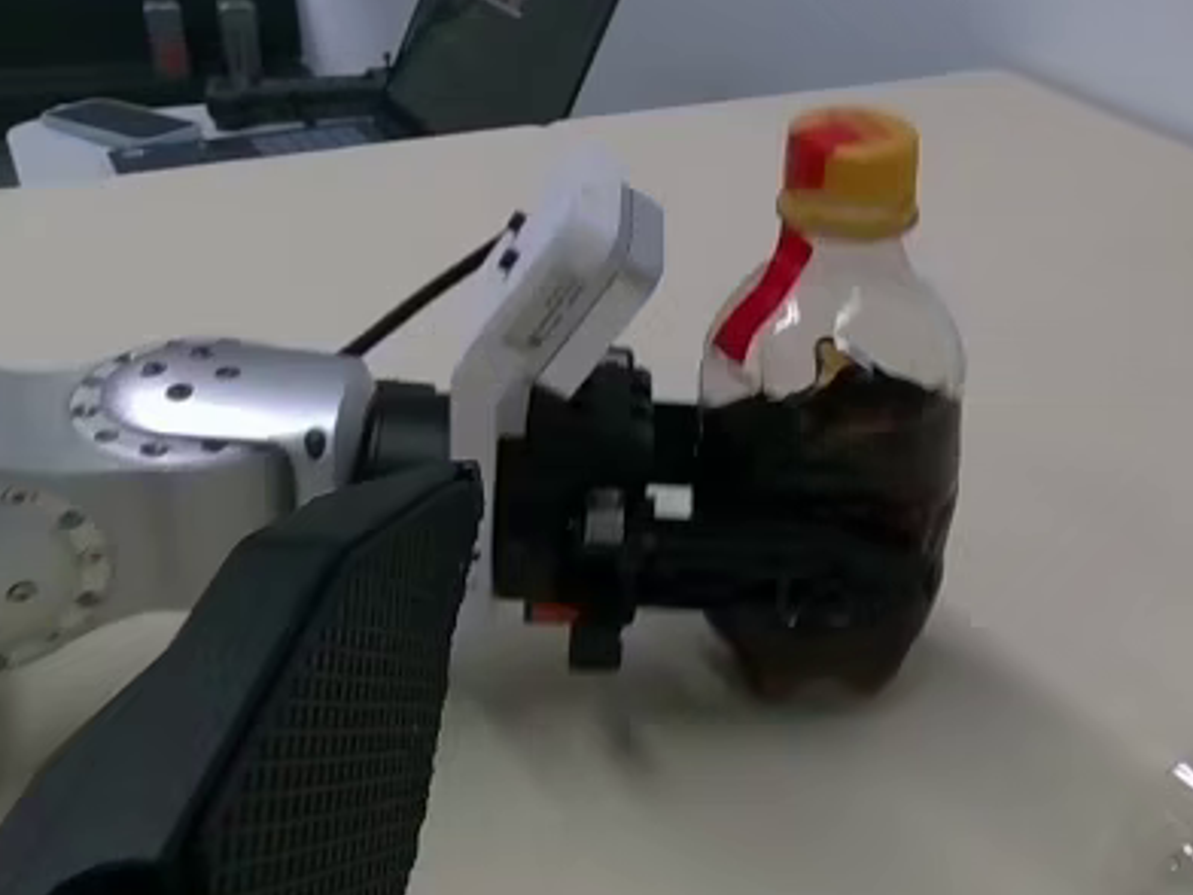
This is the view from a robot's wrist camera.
> how wide the orange-yellow cap at <853, 156> is?
The breadth of the orange-yellow cap at <853, 156> is about 0.028 metres.
> Next, the distance between the bottle at <832, 360> and the orange-yellow cap at <853, 156>.
The estimated distance from the orange-yellow cap at <853, 156> to the bottle at <832, 360> is 0.046 metres.
> Can you tell how far the orange-yellow cap at <853, 156> is from the camera?
The depth of the orange-yellow cap at <853, 156> is 0.255 metres.
